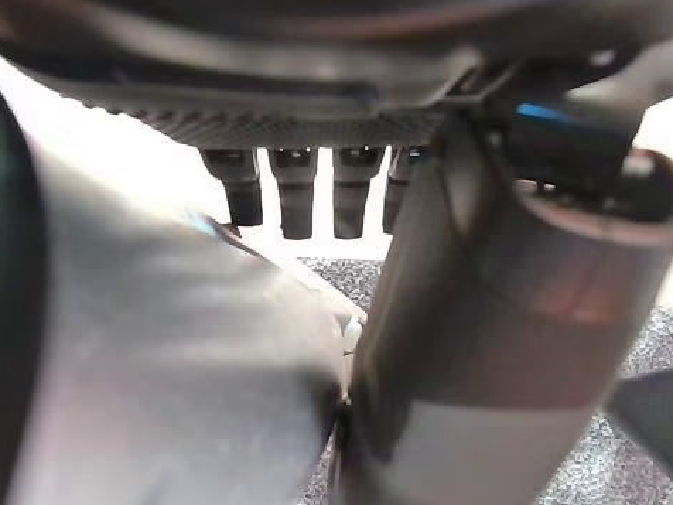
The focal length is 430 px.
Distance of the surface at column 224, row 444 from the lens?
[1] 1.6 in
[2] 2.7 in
[2]
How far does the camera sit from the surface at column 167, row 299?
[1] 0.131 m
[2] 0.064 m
[2]
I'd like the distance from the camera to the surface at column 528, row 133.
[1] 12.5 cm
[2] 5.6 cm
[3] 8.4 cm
[2]
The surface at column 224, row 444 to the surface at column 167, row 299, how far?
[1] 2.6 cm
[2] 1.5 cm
[1]
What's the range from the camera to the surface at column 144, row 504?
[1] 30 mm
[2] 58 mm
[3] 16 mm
[2]
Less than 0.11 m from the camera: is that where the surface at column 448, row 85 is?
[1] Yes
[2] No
[1]
